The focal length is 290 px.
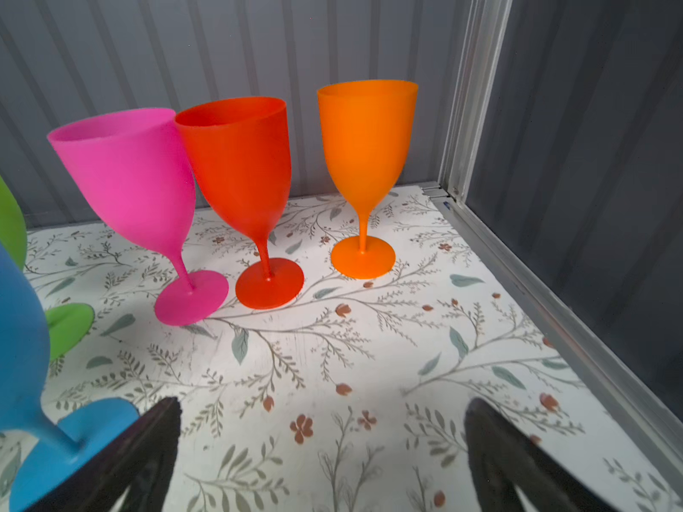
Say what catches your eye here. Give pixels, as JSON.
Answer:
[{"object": "pink glass", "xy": [127, 177]}, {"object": "red glass", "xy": [243, 163]}, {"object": "orange glass", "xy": [364, 138]}]

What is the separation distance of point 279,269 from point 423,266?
16.1 cm

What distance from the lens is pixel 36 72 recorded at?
0.337 m

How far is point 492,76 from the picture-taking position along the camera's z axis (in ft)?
1.323

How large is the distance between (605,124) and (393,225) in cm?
21.7

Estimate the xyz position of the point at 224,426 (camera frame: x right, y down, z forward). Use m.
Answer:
(-0.084, 0.114, 0.202)

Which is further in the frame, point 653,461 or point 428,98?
point 428,98

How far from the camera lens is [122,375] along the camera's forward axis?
231mm

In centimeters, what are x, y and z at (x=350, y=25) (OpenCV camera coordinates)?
(1.0, -28.4, 37.3)

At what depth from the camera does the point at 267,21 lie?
35.3cm

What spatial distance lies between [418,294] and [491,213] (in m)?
0.233

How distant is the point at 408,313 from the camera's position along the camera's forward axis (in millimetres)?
277

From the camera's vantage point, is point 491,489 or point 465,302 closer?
point 491,489

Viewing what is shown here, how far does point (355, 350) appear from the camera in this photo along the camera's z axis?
248mm

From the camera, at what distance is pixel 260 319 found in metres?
0.274

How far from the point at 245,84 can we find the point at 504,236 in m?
0.417

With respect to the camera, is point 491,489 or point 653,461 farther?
point 653,461

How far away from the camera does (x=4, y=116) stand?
356 millimetres
